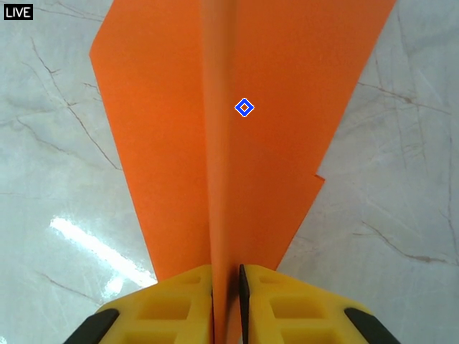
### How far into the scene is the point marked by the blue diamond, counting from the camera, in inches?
3.8 in

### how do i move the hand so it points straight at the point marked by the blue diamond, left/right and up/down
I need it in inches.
Right: 0.2 in, up: 2.0 in

